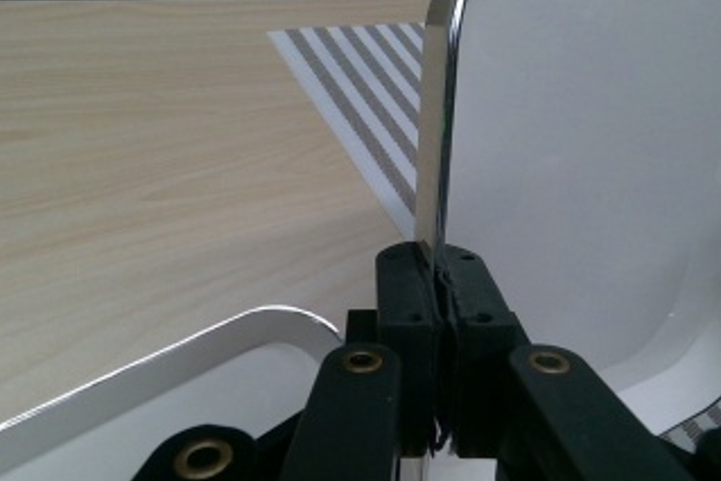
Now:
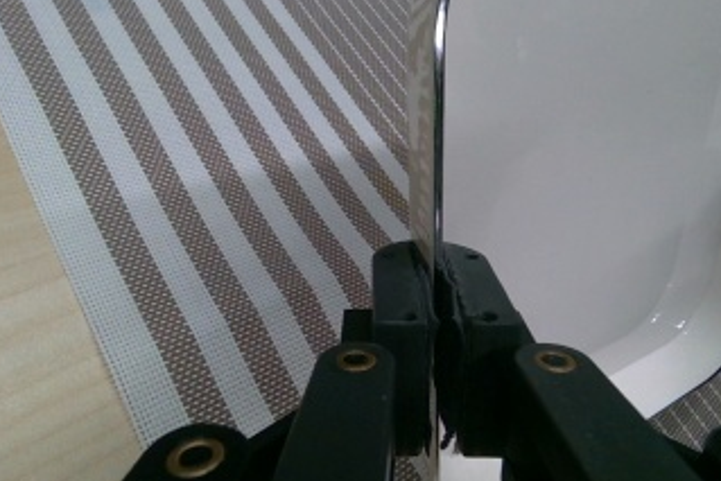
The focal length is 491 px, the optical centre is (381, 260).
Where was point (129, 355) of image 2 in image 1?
hidden
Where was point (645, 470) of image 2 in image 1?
on the gripper
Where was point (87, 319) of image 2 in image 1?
hidden
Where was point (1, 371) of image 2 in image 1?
hidden
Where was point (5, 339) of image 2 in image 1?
hidden
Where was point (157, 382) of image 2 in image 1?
hidden
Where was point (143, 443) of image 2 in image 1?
hidden
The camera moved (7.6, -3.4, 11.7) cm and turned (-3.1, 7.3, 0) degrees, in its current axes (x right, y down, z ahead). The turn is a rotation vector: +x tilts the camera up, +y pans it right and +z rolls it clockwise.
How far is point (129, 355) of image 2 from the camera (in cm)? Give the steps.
Same point in image 1: hidden, so can't triangulate
Depth ≈ 15.0 cm
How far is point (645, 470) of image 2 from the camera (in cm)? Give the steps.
Same point in image 1: it moves with the camera, so can't triangulate
Depth ≈ 5.1 cm
